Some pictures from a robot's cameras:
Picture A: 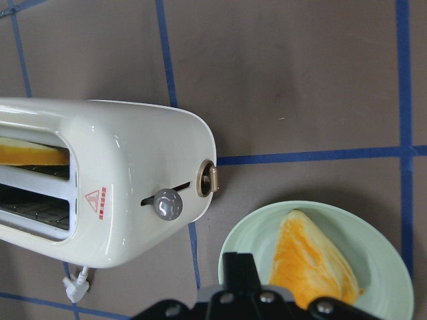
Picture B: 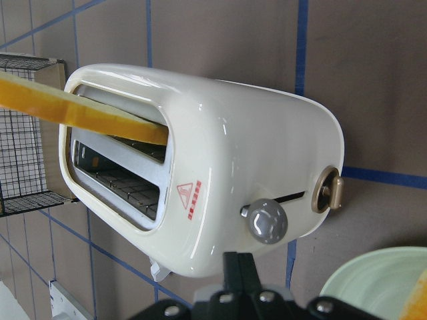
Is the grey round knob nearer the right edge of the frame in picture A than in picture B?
no
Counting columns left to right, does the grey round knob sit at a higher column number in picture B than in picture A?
yes
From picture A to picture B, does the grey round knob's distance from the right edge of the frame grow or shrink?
shrink
